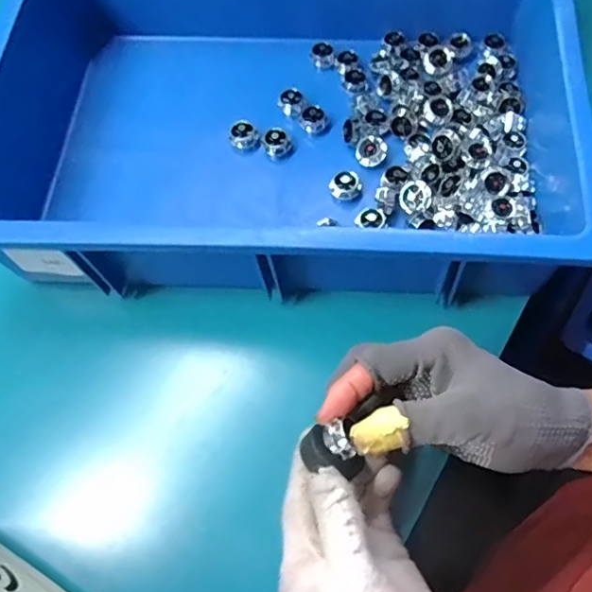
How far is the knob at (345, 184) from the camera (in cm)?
45.3
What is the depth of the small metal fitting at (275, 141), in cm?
47.1
